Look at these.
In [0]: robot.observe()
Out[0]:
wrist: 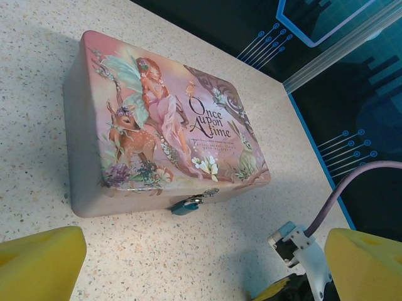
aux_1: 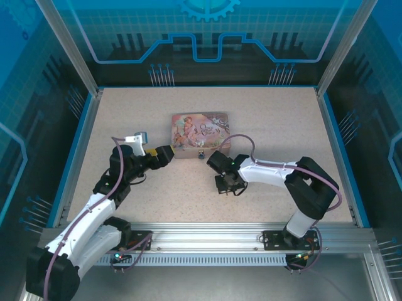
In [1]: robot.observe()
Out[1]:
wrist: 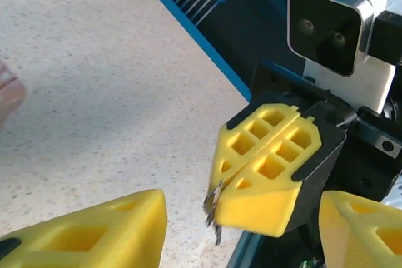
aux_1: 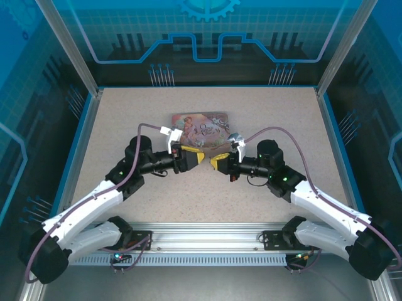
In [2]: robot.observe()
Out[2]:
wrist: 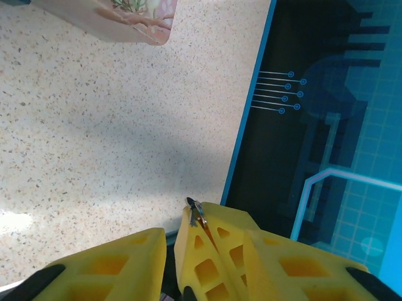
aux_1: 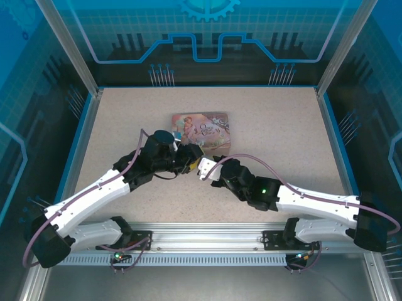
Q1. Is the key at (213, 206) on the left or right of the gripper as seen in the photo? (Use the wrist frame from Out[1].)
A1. left

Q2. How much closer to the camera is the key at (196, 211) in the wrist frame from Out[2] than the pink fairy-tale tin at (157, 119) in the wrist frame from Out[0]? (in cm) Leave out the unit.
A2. 13.1

